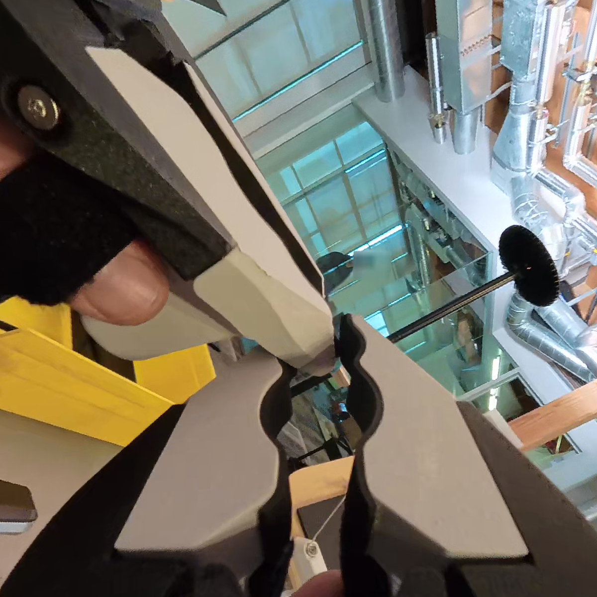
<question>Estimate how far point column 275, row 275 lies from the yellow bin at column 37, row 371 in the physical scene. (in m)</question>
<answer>0.293 meters.</answer>
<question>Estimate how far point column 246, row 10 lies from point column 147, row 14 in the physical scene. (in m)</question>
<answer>5.399 meters.</answer>
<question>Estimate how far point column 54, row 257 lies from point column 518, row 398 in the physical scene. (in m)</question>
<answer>4.681 meters.</answer>
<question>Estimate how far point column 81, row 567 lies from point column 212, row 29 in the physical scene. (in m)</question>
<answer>5.460 meters.</answer>
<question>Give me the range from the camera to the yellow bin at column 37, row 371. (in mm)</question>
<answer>310 millimeters.</answer>
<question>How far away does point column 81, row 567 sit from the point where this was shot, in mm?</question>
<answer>56 millimeters.</answer>
